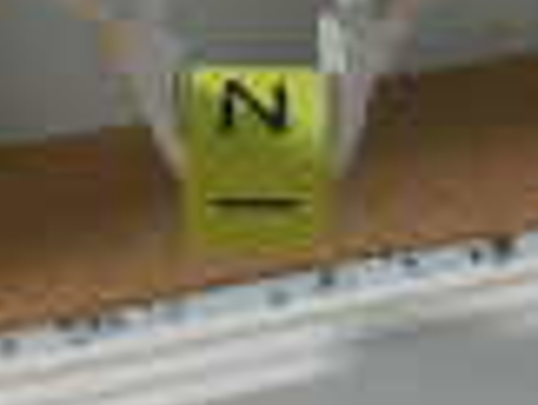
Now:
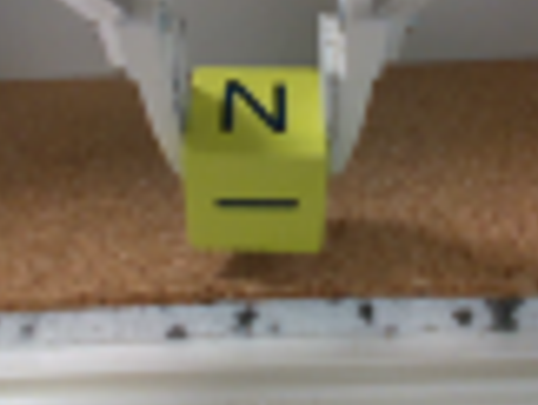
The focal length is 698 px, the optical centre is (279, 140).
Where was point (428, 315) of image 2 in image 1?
[451, 257]
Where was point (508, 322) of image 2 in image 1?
[506, 253]
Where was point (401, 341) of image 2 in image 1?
[436, 278]
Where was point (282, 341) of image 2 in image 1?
[352, 292]
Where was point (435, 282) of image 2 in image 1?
[451, 234]
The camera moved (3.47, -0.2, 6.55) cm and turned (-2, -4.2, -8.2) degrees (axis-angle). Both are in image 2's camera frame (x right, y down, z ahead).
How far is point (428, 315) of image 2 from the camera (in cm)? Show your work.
Match in image 1: (451, 257)
Lens distortion: small
Corrected for the turn = (451, 257) rotated by (2, 4.2, 8.2) degrees = (488, 262)
Disparity in x = 488 - 428 = 60 px
Pixels from centre = 488 - 279 = 209 px
Depth = (focal length * move right - pixels from centre * move ahead) / disparity = (698 * 3.47 - 209 * 6.55) / 60 = (2422.06 - 1368.95) / 60 = 1053.11 / 60 = 17.6 cm
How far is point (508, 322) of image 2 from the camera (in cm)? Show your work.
Match in image 1: (506, 253)
Lens distortion: small
Corrected for the turn = (506, 253) rotated by (2, 4.2, 8.2) degrees = (545, 266)
Disparity in y = 266 - 322 = -56 px
Pixels from centre = 266 - 140 = 126 px
Depth = (focal length * move down - pixels from centre * move ahead) / disparity = (698 * (-0.2) - 126 * 6.55) / (-56) = (-139.6 - 825.3) / (-56) = -964.9 / (-56) = 17.2 cm
